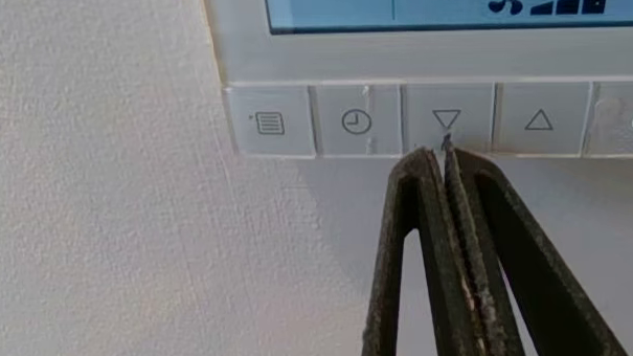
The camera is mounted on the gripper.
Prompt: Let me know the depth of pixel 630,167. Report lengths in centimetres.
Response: 13.9

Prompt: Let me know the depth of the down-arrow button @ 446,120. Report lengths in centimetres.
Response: 12.0

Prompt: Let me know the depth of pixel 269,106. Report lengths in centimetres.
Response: 12.3

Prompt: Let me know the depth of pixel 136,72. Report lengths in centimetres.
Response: 14.3

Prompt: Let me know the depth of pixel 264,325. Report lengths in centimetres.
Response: 17.9

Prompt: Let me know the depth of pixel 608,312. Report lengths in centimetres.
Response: 16.1

